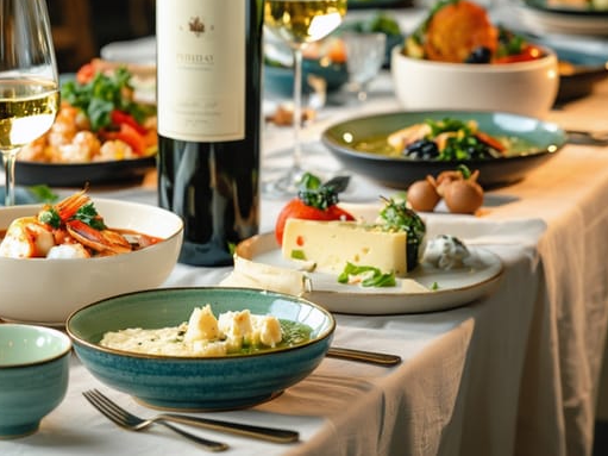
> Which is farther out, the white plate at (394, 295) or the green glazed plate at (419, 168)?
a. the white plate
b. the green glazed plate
b
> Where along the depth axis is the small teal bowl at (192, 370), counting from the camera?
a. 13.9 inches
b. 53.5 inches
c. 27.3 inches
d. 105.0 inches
b
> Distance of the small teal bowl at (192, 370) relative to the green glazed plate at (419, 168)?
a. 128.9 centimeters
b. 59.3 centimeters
b
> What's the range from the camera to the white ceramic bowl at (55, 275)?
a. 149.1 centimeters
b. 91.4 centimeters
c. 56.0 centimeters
a
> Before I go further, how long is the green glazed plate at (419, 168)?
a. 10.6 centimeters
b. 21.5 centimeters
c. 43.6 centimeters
b
